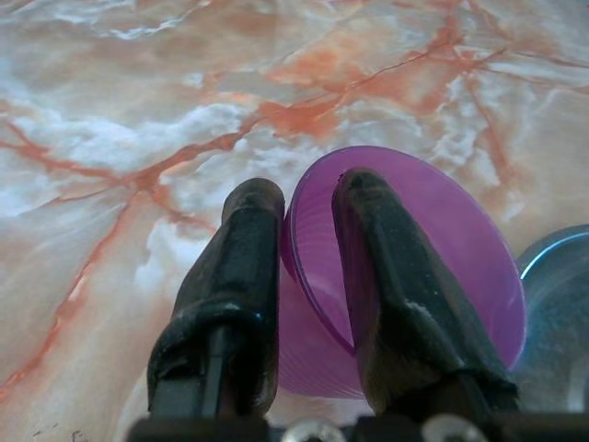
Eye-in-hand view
<question>From where this photo was taken, how far away is the surface at <458, 207>? In inches, please. Leave out the unit.</question>
<answer>5.8</answer>
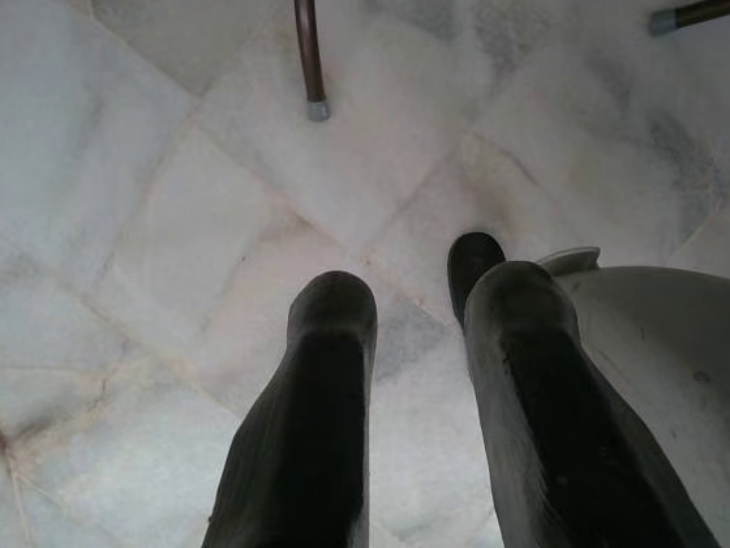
<question>From where this photo was taken, how far away is the surface at <174, 213>? In inches, please. Leave out the unit.</question>
<answer>24.6</answer>
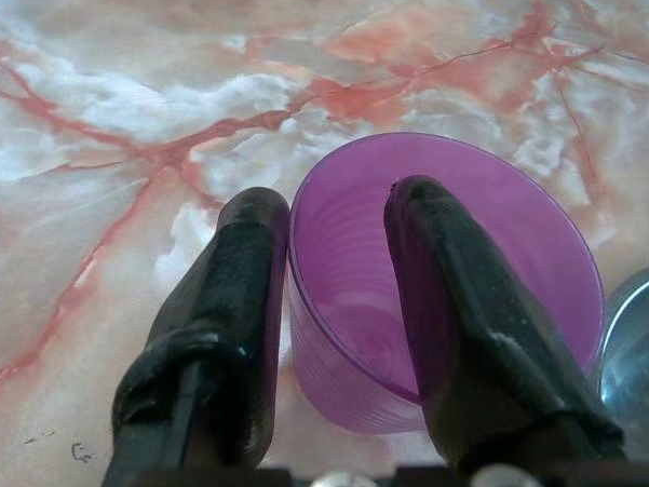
<question>From where this photo was taken, how far away is the surface at <115, 334>? In inches, please. Leave out the unit.</question>
<answer>6.6</answer>
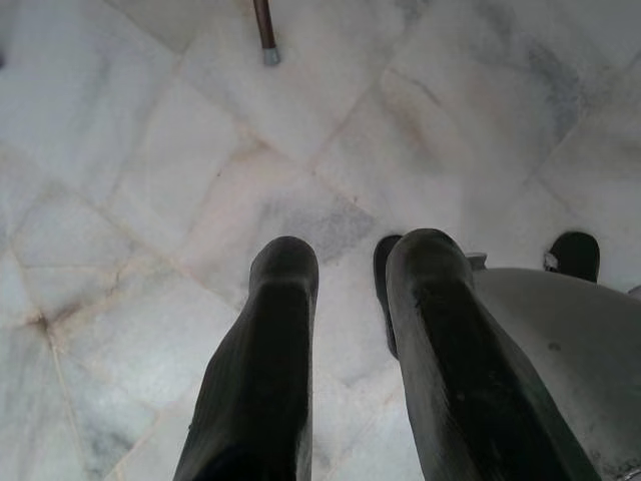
<question>From where this photo was taken, how far away is the surface at <353, 147>? In inches, please. Leave out the unit.</question>
<answer>23.8</answer>
